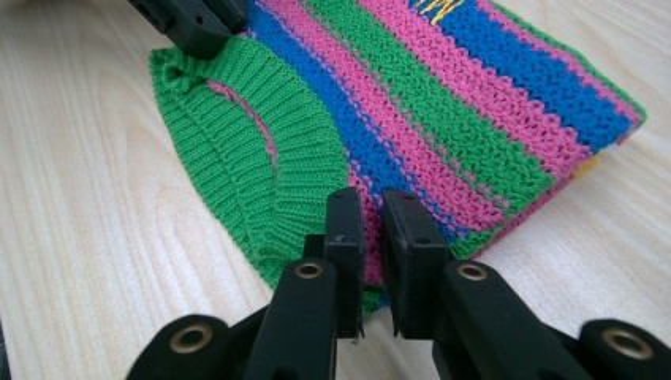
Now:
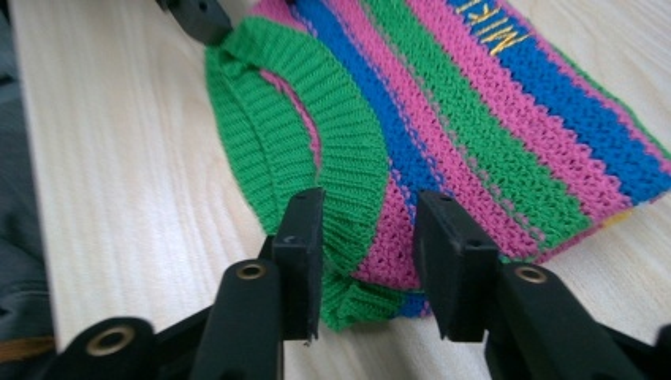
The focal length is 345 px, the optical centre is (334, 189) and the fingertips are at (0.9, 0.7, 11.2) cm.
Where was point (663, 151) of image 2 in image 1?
[617, 92]
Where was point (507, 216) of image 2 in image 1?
[469, 189]
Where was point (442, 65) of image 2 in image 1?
[385, 43]
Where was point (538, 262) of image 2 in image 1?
[508, 228]
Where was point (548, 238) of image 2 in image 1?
[512, 203]
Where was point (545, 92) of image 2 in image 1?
[491, 53]
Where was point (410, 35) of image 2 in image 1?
[350, 19]
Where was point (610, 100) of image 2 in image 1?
[557, 49]
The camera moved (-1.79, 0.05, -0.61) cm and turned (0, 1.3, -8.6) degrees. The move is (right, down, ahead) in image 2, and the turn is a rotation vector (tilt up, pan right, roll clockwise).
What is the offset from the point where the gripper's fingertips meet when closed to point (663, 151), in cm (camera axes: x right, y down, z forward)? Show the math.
Match in image 1: (617, 92)
Lens distortion: small
With the camera's turn undone = (617, 92) rotated by (0, -1.3, 8.6) degrees = (615, 136)
Shift in x = 615 - 663 = -48 px
Pixels from centre = 615 - 334 = 281 px
Depth = (focal length × move right - pixels from centre × move ahead) / shift = (345 × (-1.79) - 281 × (-0.61)) / (-48) = (-617.55 - (-171.41)) / (-48) = -446.14 / (-48) = 9.3 cm
Right of the camera = (x - centre x) × depth / focal length = (663 - 334) × 9.3 / 345 = 8.9 cm
Down from the camera = (y - centre y) × depth / focal length = (151 - 189) × 9.3 / 345 = -1.0 cm
Offset = (right, down, depth) - fingertips = (8.9, -1.0, 9.3) - (0.9, 0.7, 11.2) = (8.0, -1.7, -1.9) cm
Between the fingers? no
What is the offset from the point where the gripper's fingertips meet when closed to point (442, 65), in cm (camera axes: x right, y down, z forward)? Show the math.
Match in image 1: (385, 43)
Lens distortion: small
With the camera's turn undone = (385, 43) rotated by (0, -1.3, 8.6) degrees = (398, 52)
Shift in x = 398 - 442 = -44 px
Pixels from centre = 398 - 334 = 64 px
Depth = (focal length × move right - pixels from centre × move ahead) / shift = (345 × (-1.79) - 64 × (-0.61)) / (-44) = (-617.55 - (-39.04)) / (-44) = -578.51 / (-44) = 13.1 cm
Right of the camera = (x - centre x) × depth / focal length = (442 - 334) × 13.1 / 345 = 4.1 cm
Down from the camera = (y - centre y) × depth / focal length = (65 - 189) × 13.1 / 345 = -4.7 cm
Offset = (right, down, depth) - fingertips = (4.1, -4.7, 13.1) - (0.9, 0.7, 11.2) = (3.2, -5.4, 1.9) cm
Between the fingers? no
